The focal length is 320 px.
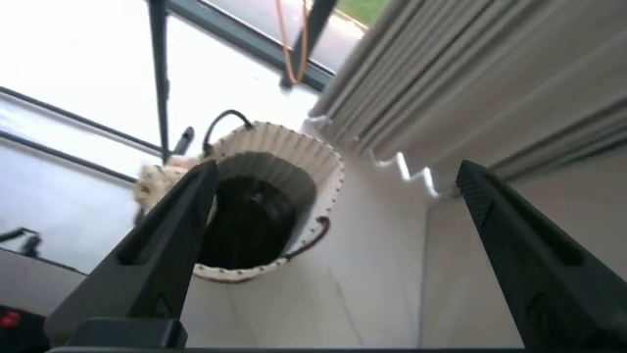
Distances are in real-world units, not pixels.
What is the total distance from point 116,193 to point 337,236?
0.854m

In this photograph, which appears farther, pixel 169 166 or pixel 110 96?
pixel 110 96

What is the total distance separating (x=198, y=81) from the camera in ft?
4.252

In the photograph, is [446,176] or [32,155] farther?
[446,176]

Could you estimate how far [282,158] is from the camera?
1042 mm

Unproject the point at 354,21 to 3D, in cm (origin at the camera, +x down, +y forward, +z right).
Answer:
(-59.3, 122.3, 16.4)

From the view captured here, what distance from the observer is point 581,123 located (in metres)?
1.078

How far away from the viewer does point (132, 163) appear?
3.721 feet

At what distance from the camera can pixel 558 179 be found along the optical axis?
112.9 cm

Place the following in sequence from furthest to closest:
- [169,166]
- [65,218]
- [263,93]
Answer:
1. [263,93]
2. [65,218]
3. [169,166]

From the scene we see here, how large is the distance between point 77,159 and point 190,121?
0.398 metres

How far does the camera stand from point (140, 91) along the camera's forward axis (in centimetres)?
120.6

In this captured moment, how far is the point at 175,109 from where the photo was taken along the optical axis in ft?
4.050

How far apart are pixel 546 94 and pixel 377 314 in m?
1.023

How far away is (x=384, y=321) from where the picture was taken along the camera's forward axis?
1318mm

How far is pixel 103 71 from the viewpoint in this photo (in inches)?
46.43

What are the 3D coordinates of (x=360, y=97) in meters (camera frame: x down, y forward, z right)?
(-0.304, 1.250, 0.190)

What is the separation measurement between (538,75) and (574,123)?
0.220 meters

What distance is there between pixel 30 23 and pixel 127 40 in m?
0.310

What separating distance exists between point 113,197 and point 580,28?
152.9 cm

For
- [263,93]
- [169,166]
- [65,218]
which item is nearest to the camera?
[169,166]

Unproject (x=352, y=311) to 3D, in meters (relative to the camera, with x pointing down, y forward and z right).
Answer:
(0.553, 1.282, 0.164)

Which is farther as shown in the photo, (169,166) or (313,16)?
(313,16)
